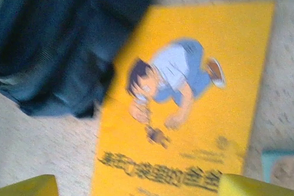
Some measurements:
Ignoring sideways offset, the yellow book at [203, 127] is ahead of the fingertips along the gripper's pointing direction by 0.09 meters.
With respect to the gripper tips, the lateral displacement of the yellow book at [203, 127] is 0.05 meters right.
